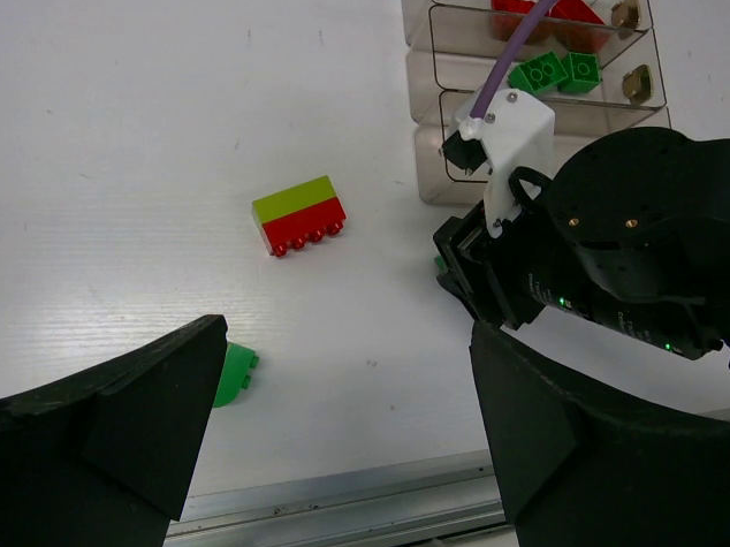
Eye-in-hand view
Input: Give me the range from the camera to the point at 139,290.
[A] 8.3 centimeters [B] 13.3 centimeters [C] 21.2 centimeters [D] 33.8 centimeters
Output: D
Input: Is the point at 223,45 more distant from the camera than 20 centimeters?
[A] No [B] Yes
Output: B
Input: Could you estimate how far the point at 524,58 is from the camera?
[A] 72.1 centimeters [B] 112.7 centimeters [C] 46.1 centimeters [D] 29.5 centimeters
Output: C
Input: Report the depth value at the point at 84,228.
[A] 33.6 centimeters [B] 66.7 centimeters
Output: A
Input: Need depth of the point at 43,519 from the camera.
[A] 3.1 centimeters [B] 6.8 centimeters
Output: B
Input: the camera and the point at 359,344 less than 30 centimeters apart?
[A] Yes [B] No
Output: B
